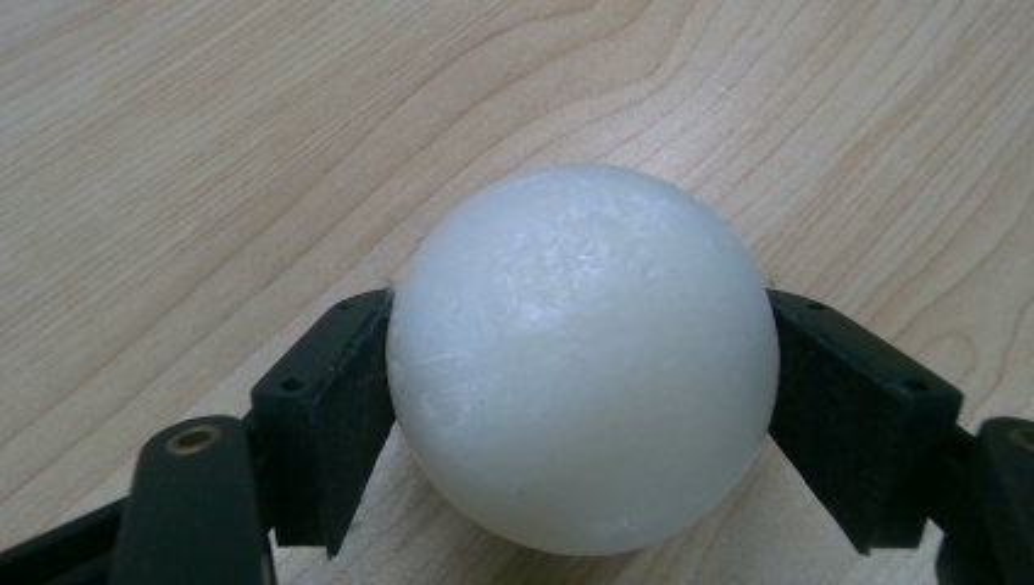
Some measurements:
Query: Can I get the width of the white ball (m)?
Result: 0.056
